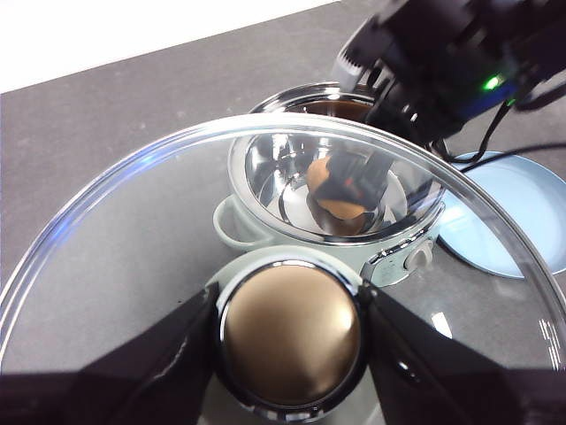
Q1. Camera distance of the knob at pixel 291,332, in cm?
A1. Somewhere near 10.2 cm.

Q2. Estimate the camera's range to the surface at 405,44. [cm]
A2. The depth is 26.0 cm.

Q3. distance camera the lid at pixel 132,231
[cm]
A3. About 54.8 cm from the camera.

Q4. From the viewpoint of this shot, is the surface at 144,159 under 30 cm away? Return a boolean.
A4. true

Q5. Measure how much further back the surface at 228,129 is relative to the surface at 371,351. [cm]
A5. 5.6 cm, approximately.

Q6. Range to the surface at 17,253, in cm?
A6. That's 53.5 cm.

